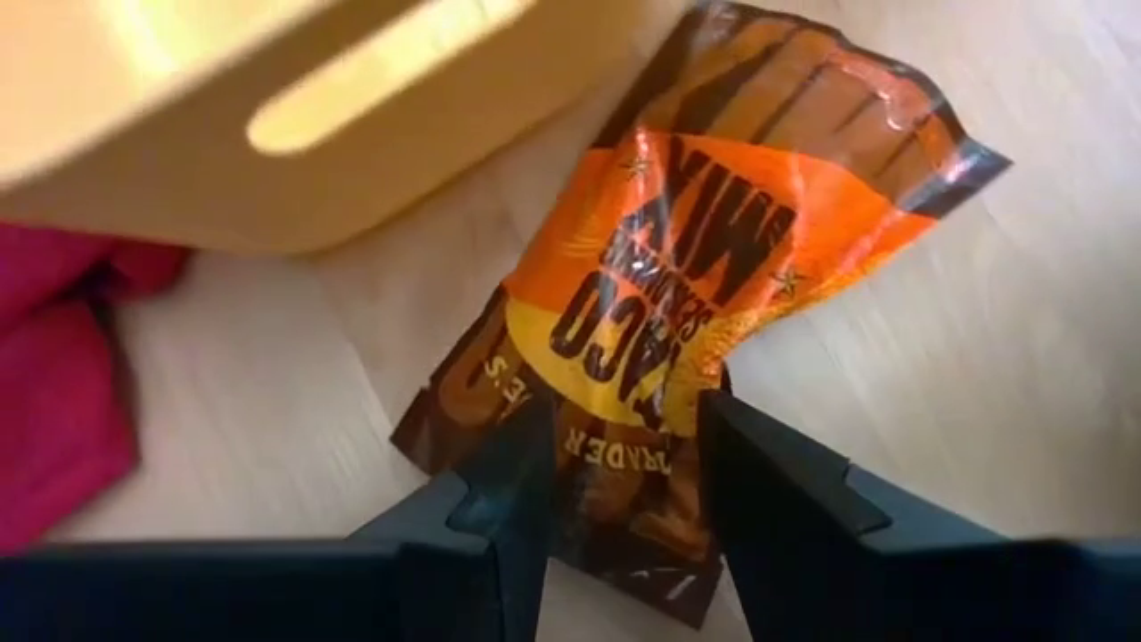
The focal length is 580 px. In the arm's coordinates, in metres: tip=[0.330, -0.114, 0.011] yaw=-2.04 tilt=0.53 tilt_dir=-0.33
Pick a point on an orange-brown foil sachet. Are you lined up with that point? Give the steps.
Orange-brown foil sachet: at (714, 232)
Going straight down, the gripper lands at: (623, 415)
Offset right in the image ≈ 0.016 m
Offset up in the image ≈ 0.033 m
Image right, in the arm's axes = (cos(yaw), sin(yaw)) = (cos(-2.04), sin(-2.04)) = (-0.452, -0.892)
Image up, in the arm's axes = (-sin(yaw), cos(yaw)) = (0.892, -0.452)
Move = offset right × image right + offset up × image up = 0.016 × (-0.452, -0.892) + 0.033 × (0.892, -0.452) = (0.022, -0.029) m
New position = tip + move = (0.330, -0.114) + (0.022, -0.029) = (0.352, -0.143) m
Length of the move = √(0.022² + (-0.029)²) = 0.036 m
Lined up (within 0.02 m)? 0.036 ≥ 0.02, so no
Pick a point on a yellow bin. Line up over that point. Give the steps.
Yellow bin: at (216, 107)
Going straight down, the gripper lands at: (623, 415)
Offset right in the image ≈ -0.049 m
Offset up in the image ≈ 0.037 m
Image right, in the arm's axes = (cos(yaw), sin(yaw)) = (cos(-2.04), sin(-2.04)) = (-0.452, -0.892)
Image up, in the arm's axes = (-sin(yaw), cos(yaw)) = (0.892, -0.452)
Move = offset right × image right + offset up × image up = -0.049 × (-0.452, -0.892) + 0.037 × (0.892, -0.452) = (0.055, 0.027) m
New position = tip + move = (0.330, -0.114) + (0.055, 0.027) = (0.385, -0.087) m
Length of the move = √(0.055² + 0.027²) = 0.061 m
Lined up to begin with (within 0.02 m)? 0.061 ≥ 0.02, so no
